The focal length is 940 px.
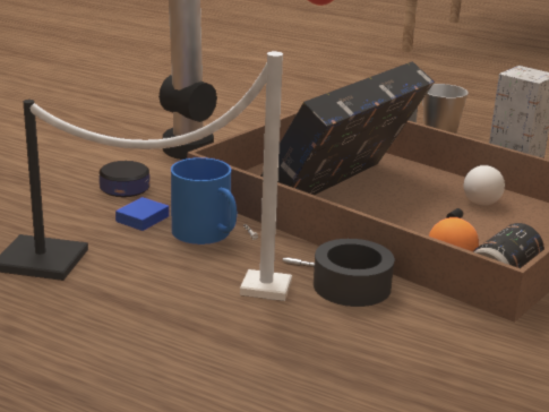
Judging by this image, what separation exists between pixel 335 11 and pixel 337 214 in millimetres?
1569

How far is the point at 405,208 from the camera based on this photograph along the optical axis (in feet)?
5.100

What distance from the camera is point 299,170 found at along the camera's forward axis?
4.730 ft

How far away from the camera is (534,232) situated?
1345mm

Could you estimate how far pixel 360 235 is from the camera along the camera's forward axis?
137.0 centimetres

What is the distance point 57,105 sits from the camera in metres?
1.967

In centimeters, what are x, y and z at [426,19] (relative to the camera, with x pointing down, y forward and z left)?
(-55.0, 278.2, -44.8)

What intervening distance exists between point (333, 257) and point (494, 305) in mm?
230

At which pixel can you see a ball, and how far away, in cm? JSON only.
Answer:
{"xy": [483, 186], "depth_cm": 153.8}

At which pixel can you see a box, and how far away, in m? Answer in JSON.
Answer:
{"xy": [142, 214], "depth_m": 1.457}

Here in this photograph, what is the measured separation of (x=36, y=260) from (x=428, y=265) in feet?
1.804

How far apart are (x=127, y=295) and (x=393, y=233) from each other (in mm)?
382

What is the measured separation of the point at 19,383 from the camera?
42.58 inches

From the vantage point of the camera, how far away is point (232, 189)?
1.510 m

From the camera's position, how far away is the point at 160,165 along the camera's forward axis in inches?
66.57

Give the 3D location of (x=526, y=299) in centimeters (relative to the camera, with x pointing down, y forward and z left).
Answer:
(12.5, 125.9, -33.8)
